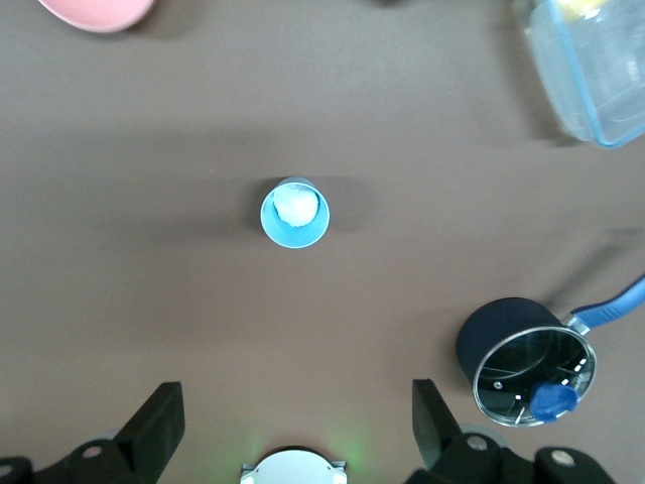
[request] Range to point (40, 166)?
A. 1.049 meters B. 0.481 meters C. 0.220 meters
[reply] B
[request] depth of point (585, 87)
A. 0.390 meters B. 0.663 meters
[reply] A
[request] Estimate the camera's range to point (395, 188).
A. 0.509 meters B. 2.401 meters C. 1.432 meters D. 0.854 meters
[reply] A
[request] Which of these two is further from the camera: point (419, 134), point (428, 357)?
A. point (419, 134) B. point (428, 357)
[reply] B
